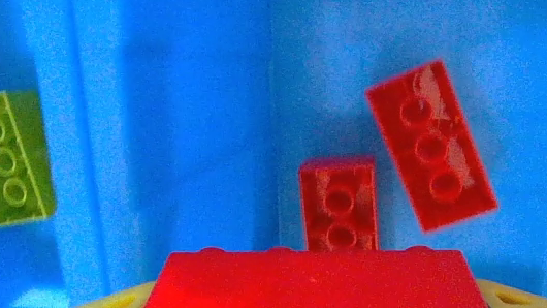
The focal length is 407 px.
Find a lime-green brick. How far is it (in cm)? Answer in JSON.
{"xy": [16, 172], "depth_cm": 20.0}
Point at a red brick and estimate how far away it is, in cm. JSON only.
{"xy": [317, 291], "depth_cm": 7.8}
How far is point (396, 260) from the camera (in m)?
0.083
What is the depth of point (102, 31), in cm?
8.4
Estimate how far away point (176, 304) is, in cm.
7.6
